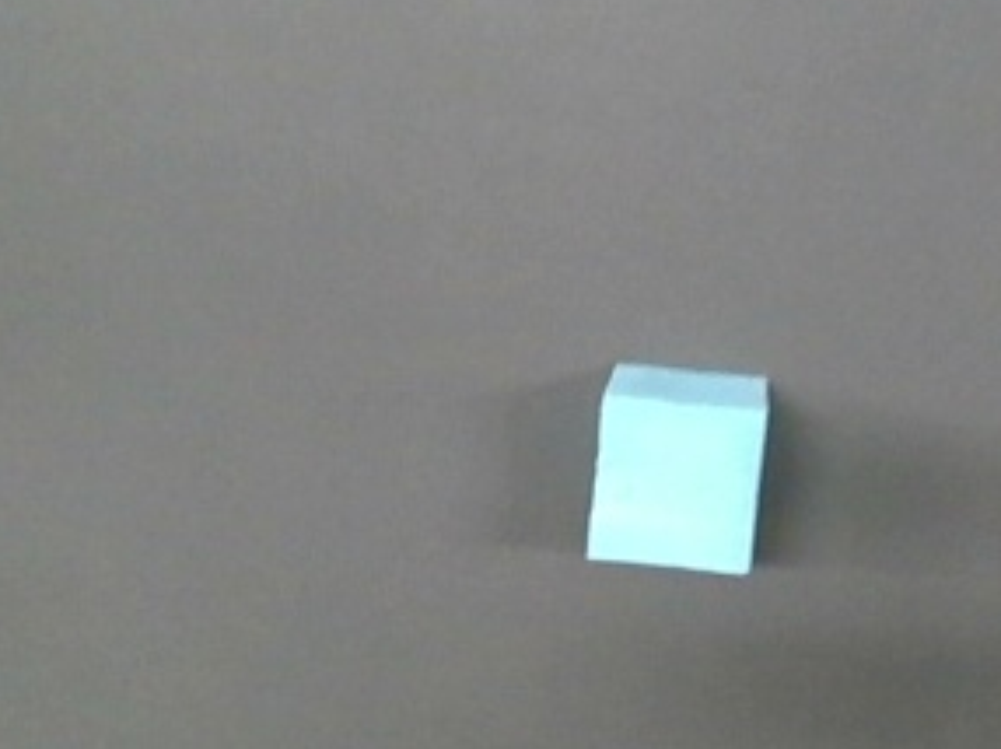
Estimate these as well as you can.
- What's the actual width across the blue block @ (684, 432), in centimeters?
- About 5.6 centimeters.
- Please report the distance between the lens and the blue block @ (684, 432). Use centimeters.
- About 46.7 centimeters.
